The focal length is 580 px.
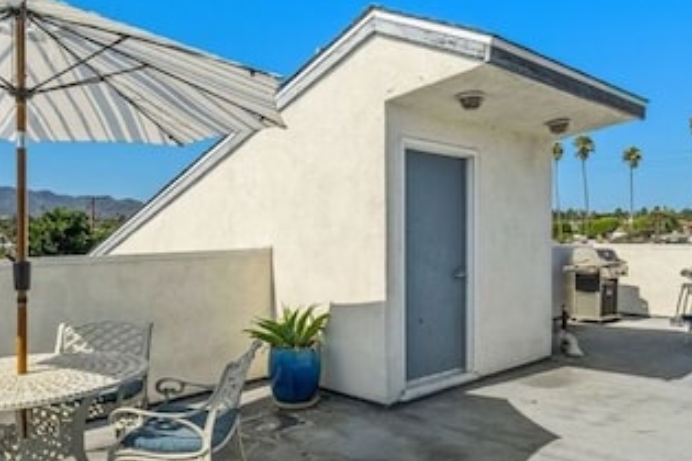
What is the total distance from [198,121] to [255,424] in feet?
9.08

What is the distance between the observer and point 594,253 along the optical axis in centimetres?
1058

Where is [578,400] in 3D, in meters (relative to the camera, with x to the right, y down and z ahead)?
(2.40, 1.71, 5.85)

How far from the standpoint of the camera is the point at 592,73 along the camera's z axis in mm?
6158

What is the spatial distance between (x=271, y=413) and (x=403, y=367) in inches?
53.2

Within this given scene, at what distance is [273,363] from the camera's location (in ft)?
19.9

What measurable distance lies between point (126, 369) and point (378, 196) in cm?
281

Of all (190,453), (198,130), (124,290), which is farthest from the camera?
(124,290)

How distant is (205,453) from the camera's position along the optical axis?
134 inches

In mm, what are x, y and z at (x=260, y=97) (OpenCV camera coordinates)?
(-585, -961, 4118)

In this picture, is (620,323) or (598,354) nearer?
(598,354)

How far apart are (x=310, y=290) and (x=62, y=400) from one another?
3614 millimetres

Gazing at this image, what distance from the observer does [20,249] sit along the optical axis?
151 inches

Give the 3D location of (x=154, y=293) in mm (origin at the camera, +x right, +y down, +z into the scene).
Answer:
(-1908, 606, 6247)

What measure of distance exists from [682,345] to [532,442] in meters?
5.01

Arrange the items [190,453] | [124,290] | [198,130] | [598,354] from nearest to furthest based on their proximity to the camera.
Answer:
[190,453], [198,130], [124,290], [598,354]

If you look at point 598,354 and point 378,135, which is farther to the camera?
point 598,354

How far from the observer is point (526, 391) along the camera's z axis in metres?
6.23

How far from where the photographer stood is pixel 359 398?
617 cm

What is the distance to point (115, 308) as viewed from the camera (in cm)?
598

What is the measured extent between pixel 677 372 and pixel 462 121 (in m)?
4.04

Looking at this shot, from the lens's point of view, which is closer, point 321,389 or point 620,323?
point 321,389

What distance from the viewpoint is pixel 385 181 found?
18.6 ft
